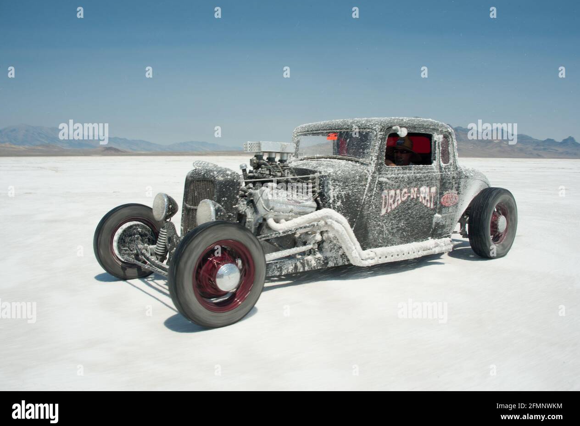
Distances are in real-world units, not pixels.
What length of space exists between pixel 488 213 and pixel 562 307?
1933 mm

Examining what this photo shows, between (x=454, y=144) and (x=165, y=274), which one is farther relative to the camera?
(x=454, y=144)

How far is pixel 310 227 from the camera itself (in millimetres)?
4763

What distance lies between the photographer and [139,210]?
520 centimetres

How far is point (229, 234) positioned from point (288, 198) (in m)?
1.21

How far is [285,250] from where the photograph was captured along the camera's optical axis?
15.3ft

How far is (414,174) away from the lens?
5357 mm

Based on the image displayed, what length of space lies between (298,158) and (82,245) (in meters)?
3.50

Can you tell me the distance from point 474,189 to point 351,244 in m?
2.46

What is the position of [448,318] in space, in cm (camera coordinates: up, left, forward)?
(-92, -138, 398)

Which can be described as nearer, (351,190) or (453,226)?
(351,190)

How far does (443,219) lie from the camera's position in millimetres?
5762

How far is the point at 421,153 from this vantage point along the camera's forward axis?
592 cm

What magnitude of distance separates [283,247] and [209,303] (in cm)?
150

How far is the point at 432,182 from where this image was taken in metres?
5.55

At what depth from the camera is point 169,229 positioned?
473cm

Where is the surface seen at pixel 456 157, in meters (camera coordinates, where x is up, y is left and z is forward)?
(0.71, -2.13, 5.81)

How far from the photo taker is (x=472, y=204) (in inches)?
246

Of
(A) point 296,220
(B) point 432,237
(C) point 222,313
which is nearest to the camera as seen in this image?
(C) point 222,313

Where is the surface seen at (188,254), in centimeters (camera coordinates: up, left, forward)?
(-32, 78, 348)

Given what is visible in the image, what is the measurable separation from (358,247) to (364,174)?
794 millimetres
